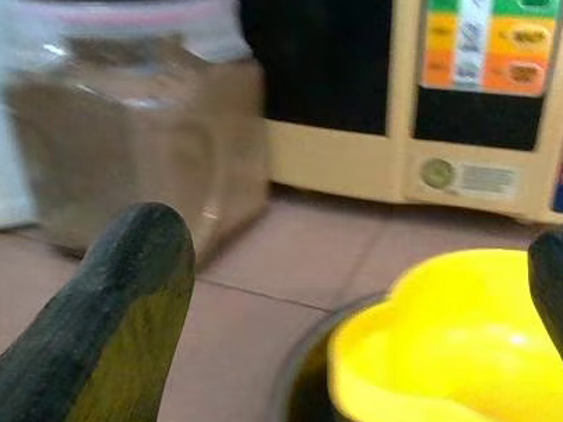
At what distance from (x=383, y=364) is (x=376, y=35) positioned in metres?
0.188

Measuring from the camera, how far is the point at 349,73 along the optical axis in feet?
1.070

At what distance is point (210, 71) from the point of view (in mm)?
286

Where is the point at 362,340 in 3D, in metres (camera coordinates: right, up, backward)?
(0.029, -0.046, -0.200)

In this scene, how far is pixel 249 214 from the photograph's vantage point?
35.4 cm

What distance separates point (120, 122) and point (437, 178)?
0.592ft

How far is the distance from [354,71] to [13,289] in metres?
0.226

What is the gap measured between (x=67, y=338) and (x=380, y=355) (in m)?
0.153

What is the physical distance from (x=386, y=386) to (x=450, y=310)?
0.051m

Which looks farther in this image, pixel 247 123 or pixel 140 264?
pixel 247 123

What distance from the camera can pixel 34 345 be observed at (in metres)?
0.067

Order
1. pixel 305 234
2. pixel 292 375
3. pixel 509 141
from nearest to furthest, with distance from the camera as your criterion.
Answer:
pixel 292 375 < pixel 509 141 < pixel 305 234

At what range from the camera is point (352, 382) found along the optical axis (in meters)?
0.174

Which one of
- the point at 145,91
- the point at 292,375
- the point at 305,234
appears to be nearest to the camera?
the point at 292,375

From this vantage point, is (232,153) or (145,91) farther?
(232,153)

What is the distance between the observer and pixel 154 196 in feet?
0.958

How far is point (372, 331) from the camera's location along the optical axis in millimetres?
205

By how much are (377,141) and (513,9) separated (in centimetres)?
10.4

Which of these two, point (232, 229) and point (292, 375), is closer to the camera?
point (292, 375)

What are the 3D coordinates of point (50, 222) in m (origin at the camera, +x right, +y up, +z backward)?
(-0.130, -0.007, -0.332)

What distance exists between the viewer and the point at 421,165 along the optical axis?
0.334 m

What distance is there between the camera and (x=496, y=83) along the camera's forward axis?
0.298m

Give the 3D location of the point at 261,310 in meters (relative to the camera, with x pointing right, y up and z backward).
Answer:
(-0.010, -0.052, -0.297)
